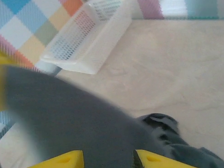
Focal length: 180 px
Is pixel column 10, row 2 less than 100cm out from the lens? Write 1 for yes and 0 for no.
1
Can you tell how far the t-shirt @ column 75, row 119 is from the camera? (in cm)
about 12.8cm
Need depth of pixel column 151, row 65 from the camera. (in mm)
about 509mm
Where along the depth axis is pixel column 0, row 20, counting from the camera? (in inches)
about 23.9in
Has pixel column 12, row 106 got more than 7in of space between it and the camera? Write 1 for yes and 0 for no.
0
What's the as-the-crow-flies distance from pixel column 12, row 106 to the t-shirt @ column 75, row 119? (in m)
about 0.042m
